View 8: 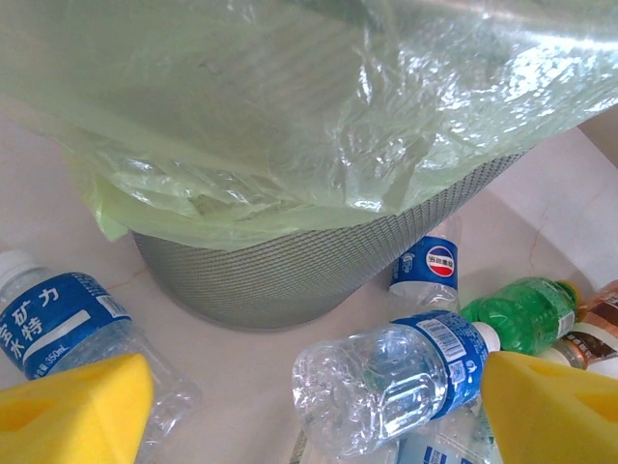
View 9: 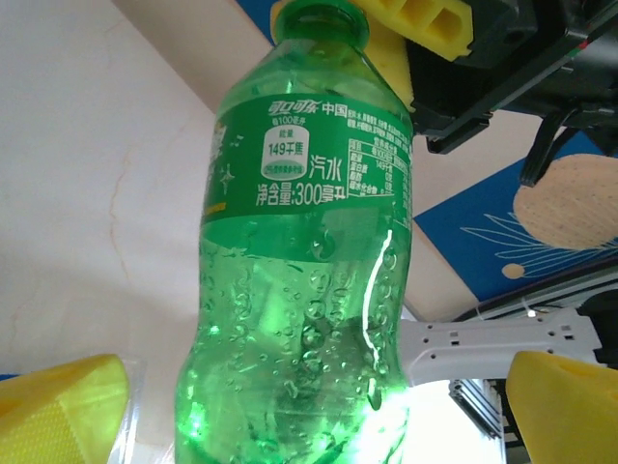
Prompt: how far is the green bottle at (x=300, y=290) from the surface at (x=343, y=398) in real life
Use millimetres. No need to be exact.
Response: approx. 24 millimeters

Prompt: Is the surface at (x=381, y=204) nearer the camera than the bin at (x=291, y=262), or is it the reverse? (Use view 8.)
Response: the surface at (x=381, y=204)

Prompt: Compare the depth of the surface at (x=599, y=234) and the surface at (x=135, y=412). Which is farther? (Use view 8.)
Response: the surface at (x=599, y=234)

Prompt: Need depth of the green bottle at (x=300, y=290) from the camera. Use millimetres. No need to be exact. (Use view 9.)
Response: approx. 82 millimeters

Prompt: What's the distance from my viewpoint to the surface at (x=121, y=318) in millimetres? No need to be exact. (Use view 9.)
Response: approx. 376 millimeters

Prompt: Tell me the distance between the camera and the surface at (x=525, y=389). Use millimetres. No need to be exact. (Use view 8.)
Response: approx. 76 millimeters

